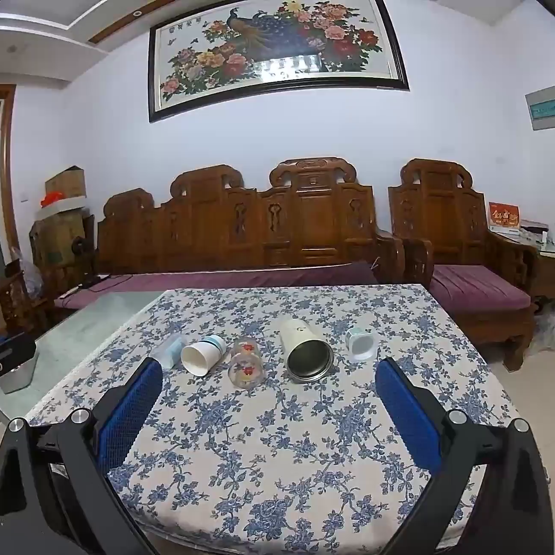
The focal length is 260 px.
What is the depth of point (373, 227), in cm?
143.2
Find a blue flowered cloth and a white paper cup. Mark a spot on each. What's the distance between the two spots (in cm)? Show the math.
Blue flowered cloth: at (283, 465), depth ≈ 30.6 cm
White paper cup: at (200, 357), depth ≈ 50.1 cm
Gap across the image ≈ 19.1 cm
Depth gap = 50.1 - 30.6 = 19.5 cm
Distance = √(gap across the image² + depth gap²) = √(19.1² + 19.5²) = 27.3 cm
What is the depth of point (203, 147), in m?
1.567
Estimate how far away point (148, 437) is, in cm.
35.6
